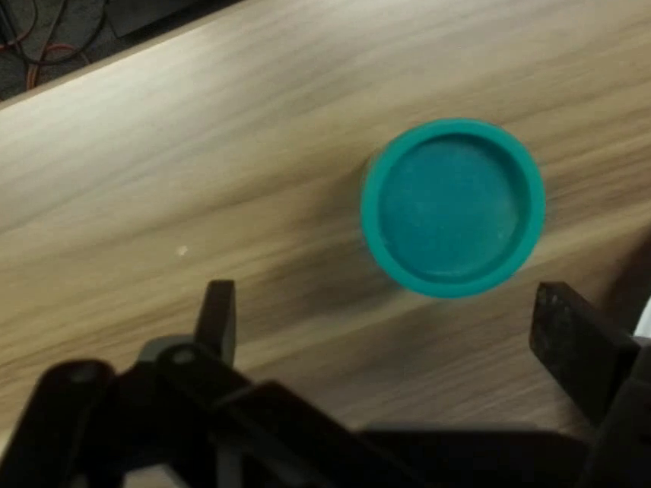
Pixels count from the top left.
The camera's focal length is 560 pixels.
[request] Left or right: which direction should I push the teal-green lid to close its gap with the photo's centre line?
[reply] left
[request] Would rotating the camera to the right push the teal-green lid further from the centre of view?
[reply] no
